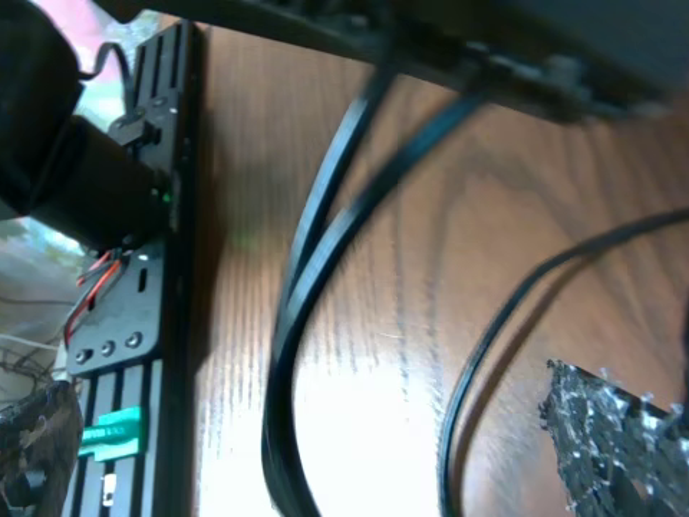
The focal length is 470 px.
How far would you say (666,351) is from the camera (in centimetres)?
17.0

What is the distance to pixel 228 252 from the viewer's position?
0.28 metres

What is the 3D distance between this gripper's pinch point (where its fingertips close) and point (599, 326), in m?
0.14

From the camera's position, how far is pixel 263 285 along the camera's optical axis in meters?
0.25

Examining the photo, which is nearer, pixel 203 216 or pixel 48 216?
pixel 48 216

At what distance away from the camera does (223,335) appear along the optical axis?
0.822 ft

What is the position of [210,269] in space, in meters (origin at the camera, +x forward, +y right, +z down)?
(0.276, -0.082, 0.006)

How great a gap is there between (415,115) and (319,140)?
6.0 centimetres

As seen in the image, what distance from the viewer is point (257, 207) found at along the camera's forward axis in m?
0.28

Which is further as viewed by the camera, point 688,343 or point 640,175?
point 640,175

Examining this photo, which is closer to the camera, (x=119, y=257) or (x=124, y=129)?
(x=119, y=257)

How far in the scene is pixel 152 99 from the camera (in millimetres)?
332

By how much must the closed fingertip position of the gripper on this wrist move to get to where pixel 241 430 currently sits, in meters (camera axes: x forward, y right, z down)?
(0.127, -0.041, 0.048)

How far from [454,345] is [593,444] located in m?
0.12

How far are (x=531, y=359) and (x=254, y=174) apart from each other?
0.636 ft

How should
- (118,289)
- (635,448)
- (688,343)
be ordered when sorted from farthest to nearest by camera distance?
(118,289)
(688,343)
(635,448)

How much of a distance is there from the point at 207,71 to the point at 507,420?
13.31 inches

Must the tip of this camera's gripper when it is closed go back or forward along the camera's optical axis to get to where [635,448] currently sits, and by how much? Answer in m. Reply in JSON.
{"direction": "back", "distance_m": 0.020}

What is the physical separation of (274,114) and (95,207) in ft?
0.44

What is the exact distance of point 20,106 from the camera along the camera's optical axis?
0.608 feet

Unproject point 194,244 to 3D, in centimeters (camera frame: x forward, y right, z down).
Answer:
(28.9, -9.6, -0.9)

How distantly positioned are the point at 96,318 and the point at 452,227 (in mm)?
199

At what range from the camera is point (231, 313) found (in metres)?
0.26

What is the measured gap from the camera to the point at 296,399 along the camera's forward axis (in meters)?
0.22

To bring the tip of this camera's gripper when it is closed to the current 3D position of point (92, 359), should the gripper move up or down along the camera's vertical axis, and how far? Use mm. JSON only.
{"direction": "down", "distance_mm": 21}

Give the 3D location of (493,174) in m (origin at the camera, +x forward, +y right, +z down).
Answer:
(0.227, 0.069, -0.040)

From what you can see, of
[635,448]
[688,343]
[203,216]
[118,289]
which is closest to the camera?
[635,448]
